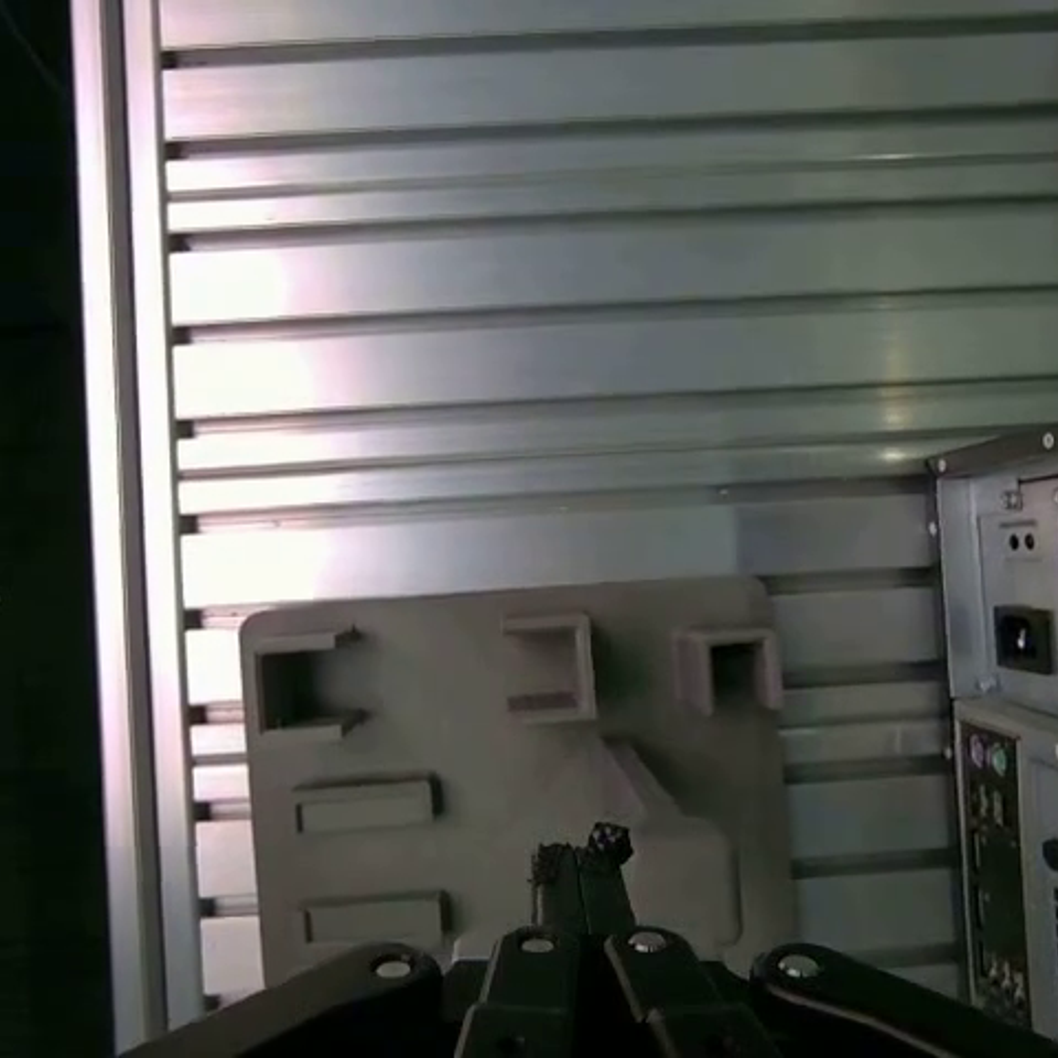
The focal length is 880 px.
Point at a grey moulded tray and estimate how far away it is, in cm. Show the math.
Location: (444, 737)
Endpoints: (252, 802), (780, 770)
Size in the image = √((780 − 252)² + (802 − 770)²) = 529 px
Physical size ≈ 21.7 cm
Depth = focal length × physical size ÷ size in the image = 880 × 21.7 ÷ 529 = 36.1 cm
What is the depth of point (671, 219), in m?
0.370
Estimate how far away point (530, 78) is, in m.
0.371
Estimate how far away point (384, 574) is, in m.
0.364
